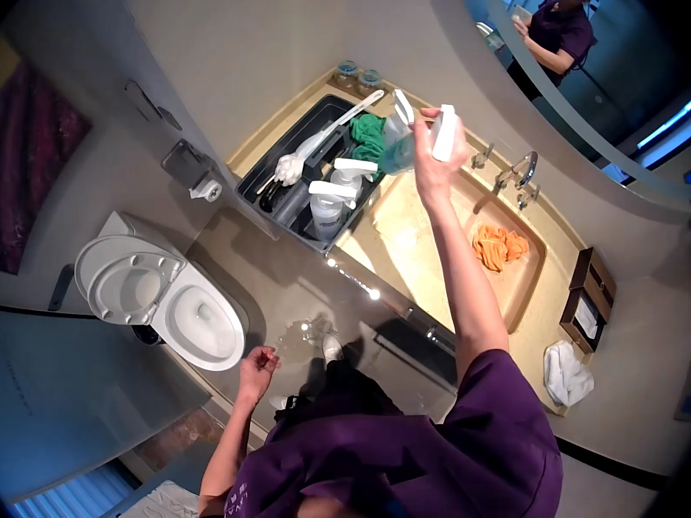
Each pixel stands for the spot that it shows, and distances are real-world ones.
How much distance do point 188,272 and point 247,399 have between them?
804 mm

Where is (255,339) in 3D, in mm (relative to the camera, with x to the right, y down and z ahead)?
(-480, 433, 1324)

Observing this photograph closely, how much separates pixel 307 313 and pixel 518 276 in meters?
1.038

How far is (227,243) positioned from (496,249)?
4.452 feet

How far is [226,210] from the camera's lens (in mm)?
1470

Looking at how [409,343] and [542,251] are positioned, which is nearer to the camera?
[542,251]

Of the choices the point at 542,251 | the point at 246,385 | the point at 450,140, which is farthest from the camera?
the point at 542,251

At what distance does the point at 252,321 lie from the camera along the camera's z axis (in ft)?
4.383

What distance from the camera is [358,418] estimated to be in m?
0.266

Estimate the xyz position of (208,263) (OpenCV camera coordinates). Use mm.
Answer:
(-806, 24, 1414)

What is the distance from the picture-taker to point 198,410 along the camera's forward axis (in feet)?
4.074

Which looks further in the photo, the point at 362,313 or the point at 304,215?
the point at 362,313

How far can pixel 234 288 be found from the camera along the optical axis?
1.372 metres

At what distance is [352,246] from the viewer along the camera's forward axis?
2.224 feet

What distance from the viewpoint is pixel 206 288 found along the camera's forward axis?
1.021 metres

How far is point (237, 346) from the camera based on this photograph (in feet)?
3.185

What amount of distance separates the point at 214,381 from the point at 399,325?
1.150 meters

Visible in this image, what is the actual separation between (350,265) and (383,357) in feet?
2.763

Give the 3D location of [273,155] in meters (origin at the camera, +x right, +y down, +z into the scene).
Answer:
(-0.185, -0.271, 0.635)

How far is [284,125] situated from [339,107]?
0.186m

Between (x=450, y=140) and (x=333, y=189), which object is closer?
(x=450, y=140)

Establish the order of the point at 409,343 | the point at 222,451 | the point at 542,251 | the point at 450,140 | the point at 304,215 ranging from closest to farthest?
the point at 450,140 < the point at 222,451 < the point at 304,215 < the point at 542,251 < the point at 409,343

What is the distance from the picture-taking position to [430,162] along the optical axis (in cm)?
32.7
